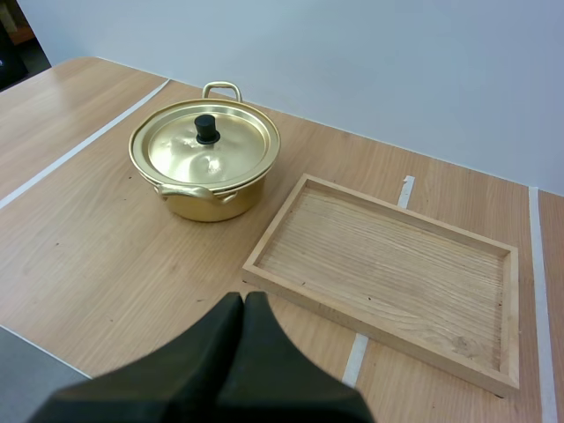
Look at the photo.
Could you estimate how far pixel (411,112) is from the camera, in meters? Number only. 0.479
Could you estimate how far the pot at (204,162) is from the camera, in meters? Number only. 0.368
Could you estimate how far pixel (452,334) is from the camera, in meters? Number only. 0.323
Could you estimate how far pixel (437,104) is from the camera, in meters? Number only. 0.456
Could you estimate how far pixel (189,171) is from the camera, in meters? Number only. 0.360
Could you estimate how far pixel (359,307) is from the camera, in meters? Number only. 0.337
